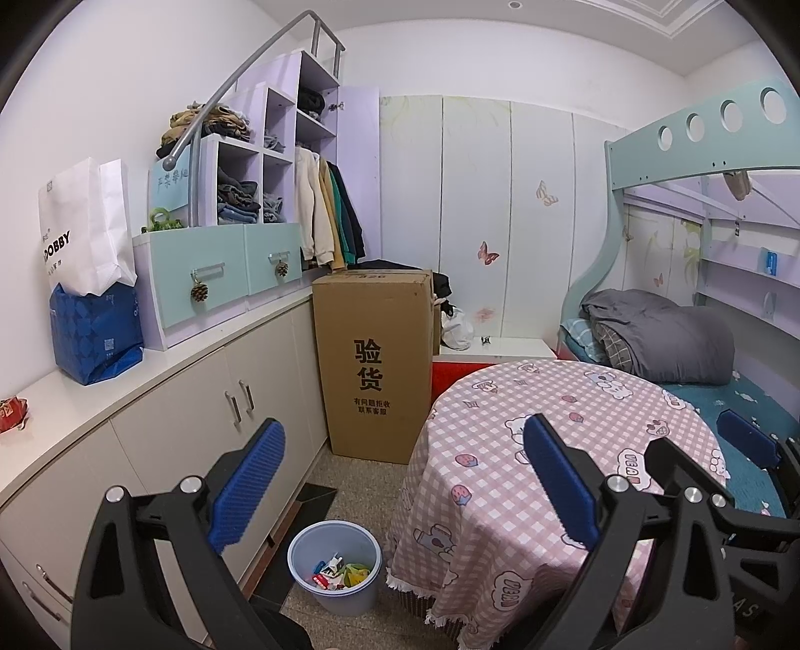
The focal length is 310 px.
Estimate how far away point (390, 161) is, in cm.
157.5
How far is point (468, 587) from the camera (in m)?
0.312
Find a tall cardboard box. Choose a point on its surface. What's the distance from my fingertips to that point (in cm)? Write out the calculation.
Where the fingertips would meet: at (401, 414), depth ~ 13.1 cm
Tall cardboard box: at (373, 365), depth ~ 119.4 cm
Ahead = object depth - fingertip depth = 119.4 - 13.1 = 106.3 cm
Right of the fingertips ~ -11.3 cm
Down from the fingertips ~ 8.9 cm
Distance = sqrt(ahead**2 + right**2 + down**2) = sqrt(106.3**2 + (-11.3)**2 + 8.9**2) = 107.3 cm
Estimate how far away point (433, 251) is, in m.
1.710
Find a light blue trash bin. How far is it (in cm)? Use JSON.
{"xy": [334, 565], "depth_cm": 70.4}
